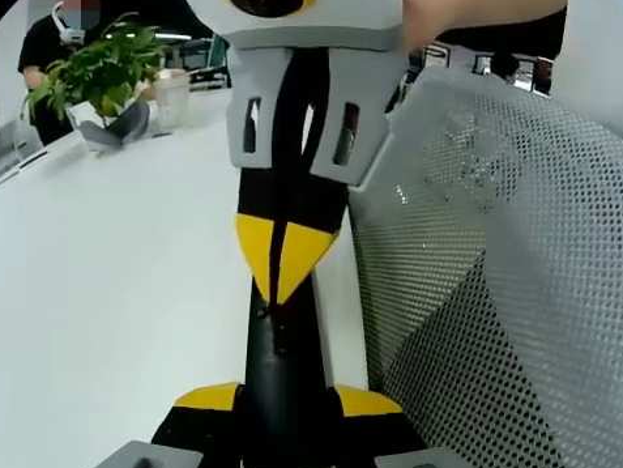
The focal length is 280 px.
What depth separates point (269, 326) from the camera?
134mm

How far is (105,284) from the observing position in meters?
0.167

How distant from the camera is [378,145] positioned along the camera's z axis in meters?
0.102

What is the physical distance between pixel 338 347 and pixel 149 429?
11.2 cm

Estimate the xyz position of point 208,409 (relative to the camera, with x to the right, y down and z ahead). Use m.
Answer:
(-0.033, 0.057, 0.072)

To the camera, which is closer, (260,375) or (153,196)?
(260,375)

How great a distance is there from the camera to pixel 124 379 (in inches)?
4.39

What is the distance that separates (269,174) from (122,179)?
1.094ft

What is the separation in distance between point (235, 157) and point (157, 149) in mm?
411

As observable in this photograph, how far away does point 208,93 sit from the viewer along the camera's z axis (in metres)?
1.155

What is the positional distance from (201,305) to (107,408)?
0.298 feet

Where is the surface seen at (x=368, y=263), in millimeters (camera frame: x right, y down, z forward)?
(45, 23, 213)

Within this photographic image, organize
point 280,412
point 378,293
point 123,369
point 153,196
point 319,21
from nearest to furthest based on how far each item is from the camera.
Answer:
point 319,21 → point 280,412 → point 123,369 → point 378,293 → point 153,196

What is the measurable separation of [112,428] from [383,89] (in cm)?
19.9

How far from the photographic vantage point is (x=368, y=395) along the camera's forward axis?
0.087 meters

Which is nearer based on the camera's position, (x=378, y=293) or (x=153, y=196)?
(x=378, y=293)

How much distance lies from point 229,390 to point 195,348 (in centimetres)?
6.2

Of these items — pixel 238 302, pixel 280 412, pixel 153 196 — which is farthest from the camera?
pixel 153 196

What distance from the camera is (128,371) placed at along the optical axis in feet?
0.381

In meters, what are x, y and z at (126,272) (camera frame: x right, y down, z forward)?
(-0.145, 0.029, 0.180)

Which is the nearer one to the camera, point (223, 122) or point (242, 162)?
point (242, 162)

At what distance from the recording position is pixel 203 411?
71mm

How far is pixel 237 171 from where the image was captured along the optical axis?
334mm
